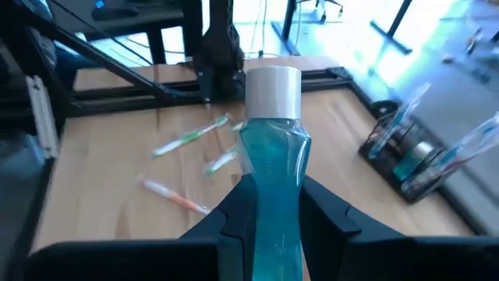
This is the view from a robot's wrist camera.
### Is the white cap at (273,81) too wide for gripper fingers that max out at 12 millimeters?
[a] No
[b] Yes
b

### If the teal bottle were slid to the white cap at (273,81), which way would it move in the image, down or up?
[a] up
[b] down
a

